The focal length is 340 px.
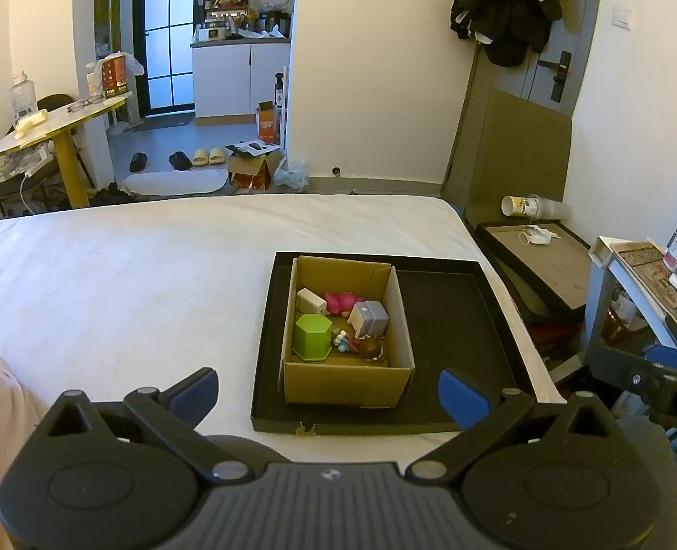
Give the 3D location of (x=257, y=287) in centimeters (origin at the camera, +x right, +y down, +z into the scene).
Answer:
(-13.7, 2.1, 56.7)

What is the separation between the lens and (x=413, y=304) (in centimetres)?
57.2

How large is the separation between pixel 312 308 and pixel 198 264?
0.259 m

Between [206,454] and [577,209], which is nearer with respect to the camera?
[206,454]

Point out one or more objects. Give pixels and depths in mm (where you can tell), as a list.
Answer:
- black tray (453, 332): 530 mm
- yellow-legged round table (57, 125)
- white block (309, 300): 492 mm
- green hexagonal container (311, 335): 428 mm
- grey cube (371, 319): 463 mm
- pink toy (343, 302): 505 mm

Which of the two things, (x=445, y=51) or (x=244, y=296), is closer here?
(x=244, y=296)

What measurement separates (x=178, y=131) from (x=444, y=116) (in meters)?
1.998

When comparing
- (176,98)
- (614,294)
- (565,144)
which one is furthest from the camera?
(176,98)

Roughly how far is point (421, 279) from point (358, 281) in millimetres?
168

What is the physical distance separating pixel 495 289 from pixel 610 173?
0.618 metres

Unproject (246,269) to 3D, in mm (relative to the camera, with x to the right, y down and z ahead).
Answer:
(-166, -11, 599)

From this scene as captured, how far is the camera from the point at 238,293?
55.3 cm

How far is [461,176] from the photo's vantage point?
163.6 centimetres

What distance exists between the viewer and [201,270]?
1.926 feet

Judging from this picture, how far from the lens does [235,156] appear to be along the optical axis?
5.128 feet

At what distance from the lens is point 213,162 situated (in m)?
1.845

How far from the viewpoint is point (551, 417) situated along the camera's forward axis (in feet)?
0.243

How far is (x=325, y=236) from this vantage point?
695 millimetres
